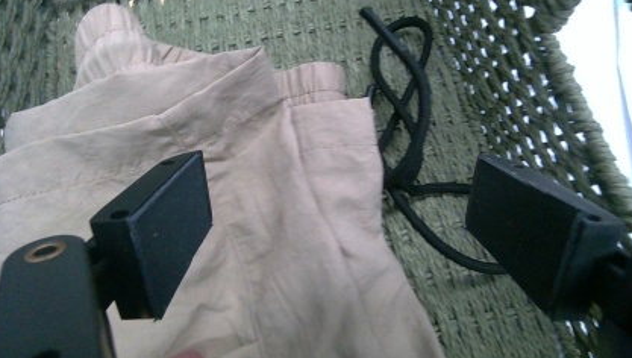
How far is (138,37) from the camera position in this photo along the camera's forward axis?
0.141 m

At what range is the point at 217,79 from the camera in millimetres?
135

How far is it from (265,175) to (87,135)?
71mm

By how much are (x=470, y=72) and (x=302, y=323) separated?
0.547 feet

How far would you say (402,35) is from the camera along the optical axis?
21.7 centimetres

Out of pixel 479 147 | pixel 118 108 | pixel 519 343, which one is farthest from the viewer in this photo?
pixel 479 147

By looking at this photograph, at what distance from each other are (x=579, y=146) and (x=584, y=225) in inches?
3.31

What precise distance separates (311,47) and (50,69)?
167 millimetres

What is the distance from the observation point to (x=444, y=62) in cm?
21.2

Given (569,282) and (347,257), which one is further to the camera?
(347,257)

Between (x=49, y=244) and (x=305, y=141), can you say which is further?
(x=305, y=141)

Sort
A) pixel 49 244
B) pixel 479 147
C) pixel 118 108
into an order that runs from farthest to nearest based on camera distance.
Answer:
1. pixel 479 147
2. pixel 118 108
3. pixel 49 244

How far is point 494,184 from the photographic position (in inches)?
3.51

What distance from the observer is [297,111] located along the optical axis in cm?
15.0

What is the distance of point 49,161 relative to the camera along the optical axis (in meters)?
0.130

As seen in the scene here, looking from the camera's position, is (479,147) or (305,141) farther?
(479,147)

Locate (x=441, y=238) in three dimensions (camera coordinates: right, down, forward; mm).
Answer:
(69, 33, 179)

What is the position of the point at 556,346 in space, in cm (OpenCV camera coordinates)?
(12.1, 8.4, 16.3)

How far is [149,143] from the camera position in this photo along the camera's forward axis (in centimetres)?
13.2

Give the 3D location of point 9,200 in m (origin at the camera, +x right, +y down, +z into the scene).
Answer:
(-0.121, 0.009, 0.129)

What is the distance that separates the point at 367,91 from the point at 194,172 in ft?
0.440

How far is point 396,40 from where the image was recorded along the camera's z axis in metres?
0.195

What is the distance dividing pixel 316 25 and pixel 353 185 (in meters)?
0.131
